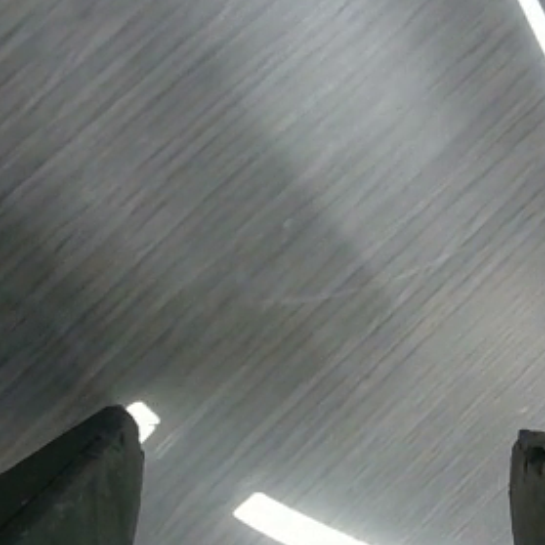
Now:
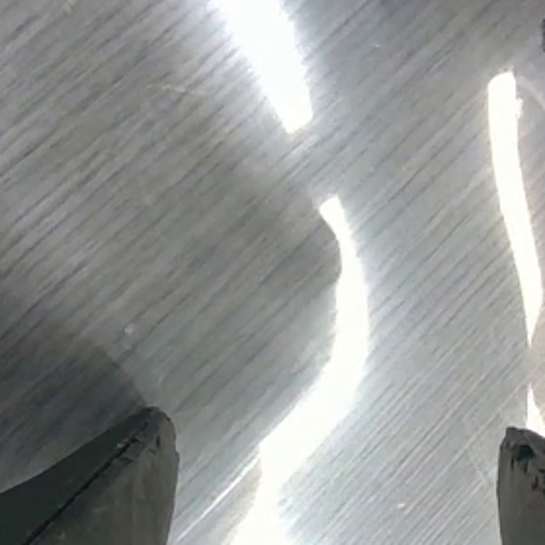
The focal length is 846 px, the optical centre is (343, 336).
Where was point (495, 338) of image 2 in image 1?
out of view
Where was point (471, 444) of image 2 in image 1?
out of view
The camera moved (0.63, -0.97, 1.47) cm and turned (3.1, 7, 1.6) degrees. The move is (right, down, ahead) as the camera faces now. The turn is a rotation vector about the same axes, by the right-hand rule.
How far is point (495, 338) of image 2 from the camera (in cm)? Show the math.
In image 1: out of view, so can't triangulate
Estimated depth ≈ 19.5 cm
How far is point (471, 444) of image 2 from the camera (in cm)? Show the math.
In image 1: out of view, so can't triangulate
Estimated depth ≈ 20.3 cm
